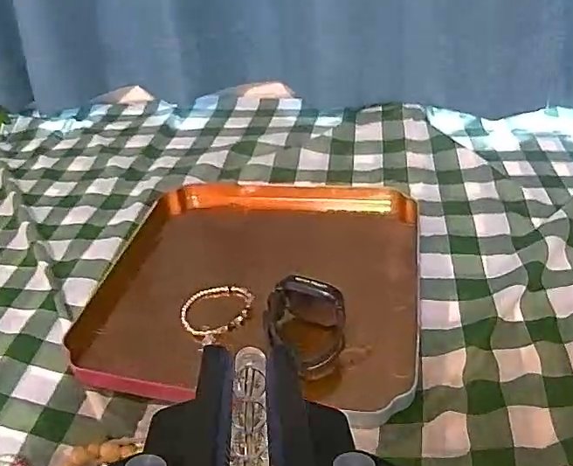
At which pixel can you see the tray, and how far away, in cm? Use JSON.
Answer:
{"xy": [339, 224], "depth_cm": 48.6}

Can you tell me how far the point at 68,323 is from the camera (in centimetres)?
39.1

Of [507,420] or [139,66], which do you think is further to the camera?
[139,66]

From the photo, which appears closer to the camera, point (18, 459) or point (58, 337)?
point (18, 459)

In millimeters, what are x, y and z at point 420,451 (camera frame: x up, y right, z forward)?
(-126, 79, 287)

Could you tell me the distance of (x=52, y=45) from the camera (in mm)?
671

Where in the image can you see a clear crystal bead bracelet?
[248, 415]

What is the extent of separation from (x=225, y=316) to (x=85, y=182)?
28.9 centimetres

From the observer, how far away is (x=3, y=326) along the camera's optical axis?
0.395 m

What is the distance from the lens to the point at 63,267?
0.454m

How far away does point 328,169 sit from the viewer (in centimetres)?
56.7

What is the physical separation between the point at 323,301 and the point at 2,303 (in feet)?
0.923

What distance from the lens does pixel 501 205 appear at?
0.482 m

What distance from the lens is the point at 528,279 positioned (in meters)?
0.386

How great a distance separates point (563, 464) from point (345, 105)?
1.612ft

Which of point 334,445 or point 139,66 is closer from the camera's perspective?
point 334,445

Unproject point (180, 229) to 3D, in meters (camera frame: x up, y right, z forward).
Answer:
(0.003, -0.100, 0.498)

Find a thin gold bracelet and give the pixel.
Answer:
(217, 310)

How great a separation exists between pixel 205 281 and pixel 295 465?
14.12 inches

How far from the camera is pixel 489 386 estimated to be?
31.8 centimetres

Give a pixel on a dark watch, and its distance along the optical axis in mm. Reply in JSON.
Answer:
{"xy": [307, 324], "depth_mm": 371}
